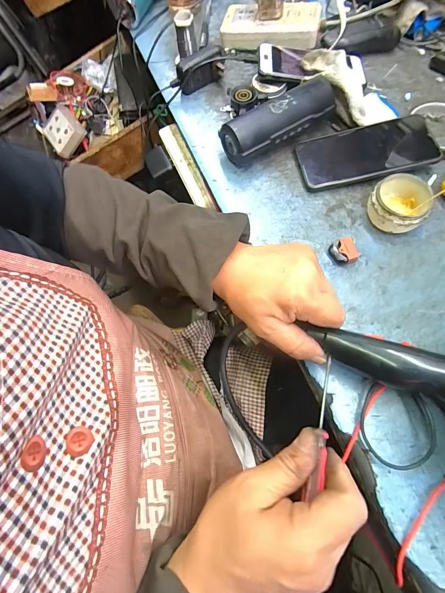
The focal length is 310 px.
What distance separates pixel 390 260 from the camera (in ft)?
1.145

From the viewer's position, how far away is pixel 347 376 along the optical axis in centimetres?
30.9

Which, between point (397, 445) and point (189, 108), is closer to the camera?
point (397, 445)

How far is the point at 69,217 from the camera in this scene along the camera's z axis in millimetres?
319

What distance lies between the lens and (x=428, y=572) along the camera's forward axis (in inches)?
9.94

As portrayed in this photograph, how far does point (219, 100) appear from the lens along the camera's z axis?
455 millimetres

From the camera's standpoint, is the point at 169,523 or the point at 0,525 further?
the point at 169,523

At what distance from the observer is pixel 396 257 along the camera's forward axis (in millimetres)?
350

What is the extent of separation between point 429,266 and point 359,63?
34.8cm

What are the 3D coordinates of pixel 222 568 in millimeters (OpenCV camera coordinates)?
(0, 175, 212)

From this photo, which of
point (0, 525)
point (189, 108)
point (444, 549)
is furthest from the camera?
point (189, 108)

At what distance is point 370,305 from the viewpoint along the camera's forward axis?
33.1cm

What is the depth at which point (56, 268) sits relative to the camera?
23.4cm

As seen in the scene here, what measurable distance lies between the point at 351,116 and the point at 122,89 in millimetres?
502

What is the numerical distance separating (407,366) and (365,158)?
0.255 meters

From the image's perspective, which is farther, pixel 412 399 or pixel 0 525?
pixel 412 399

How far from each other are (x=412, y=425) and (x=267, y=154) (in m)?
0.349

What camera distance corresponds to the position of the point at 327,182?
0.378 meters

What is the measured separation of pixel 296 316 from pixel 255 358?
197mm

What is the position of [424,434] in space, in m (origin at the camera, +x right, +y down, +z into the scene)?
(0.181, 0.122, 0.287)

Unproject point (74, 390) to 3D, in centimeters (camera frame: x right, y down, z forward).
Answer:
(-9.6, 6.0, 20.6)

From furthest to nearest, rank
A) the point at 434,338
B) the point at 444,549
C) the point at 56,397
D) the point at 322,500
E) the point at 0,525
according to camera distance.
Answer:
the point at 434,338 → the point at 444,549 → the point at 322,500 → the point at 56,397 → the point at 0,525

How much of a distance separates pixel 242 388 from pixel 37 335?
307mm
